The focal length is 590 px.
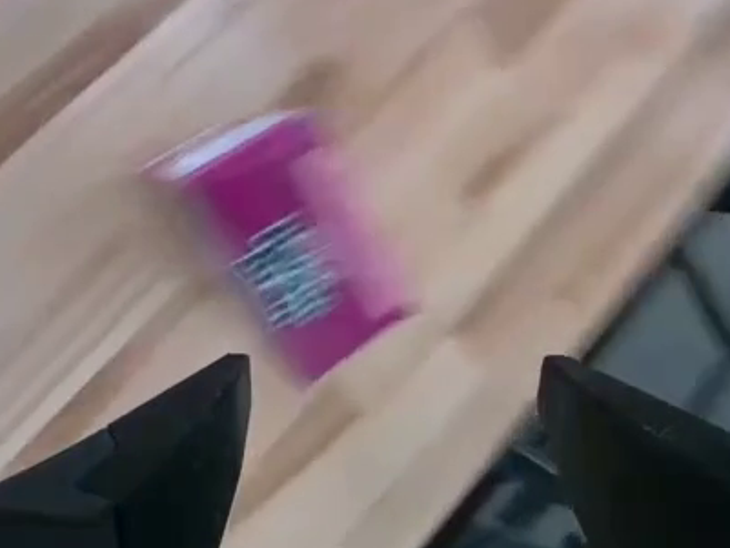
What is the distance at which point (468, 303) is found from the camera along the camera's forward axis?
14.22 inches

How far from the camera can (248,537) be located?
1.040 ft

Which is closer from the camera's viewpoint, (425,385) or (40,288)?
(40,288)

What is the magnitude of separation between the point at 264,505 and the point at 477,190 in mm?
215

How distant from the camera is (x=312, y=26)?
0.284m

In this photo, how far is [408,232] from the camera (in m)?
0.331

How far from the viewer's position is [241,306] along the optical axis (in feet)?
0.957

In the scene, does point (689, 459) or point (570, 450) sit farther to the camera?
point (570, 450)

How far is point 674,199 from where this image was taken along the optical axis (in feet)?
1.428

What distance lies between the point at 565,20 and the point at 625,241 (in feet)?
0.511

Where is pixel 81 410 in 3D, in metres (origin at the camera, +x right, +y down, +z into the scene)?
(-0.130, 0.062, 0.264)

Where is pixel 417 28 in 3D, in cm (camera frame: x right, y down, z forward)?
(2.8, -12.9, 31.1)

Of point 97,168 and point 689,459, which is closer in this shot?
point 689,459

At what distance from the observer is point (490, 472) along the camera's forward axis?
15.51 inches

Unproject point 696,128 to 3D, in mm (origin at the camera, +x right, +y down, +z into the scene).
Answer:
(241, -106, 433)

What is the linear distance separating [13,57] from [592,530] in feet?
0.836

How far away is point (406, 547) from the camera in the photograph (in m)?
0.373

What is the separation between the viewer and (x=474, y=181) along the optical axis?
346mm

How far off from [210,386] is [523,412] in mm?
348

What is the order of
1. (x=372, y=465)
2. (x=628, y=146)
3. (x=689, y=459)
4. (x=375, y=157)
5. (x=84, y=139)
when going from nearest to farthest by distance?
1. (x=689, y=459)
2. (x=84, y=139)
3. (x=375, y=157)
4. (x=372, y=465)
5. (x=628, y=146)

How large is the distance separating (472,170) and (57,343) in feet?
0.772

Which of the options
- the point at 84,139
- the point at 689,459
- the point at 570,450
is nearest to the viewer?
the point at 689,459
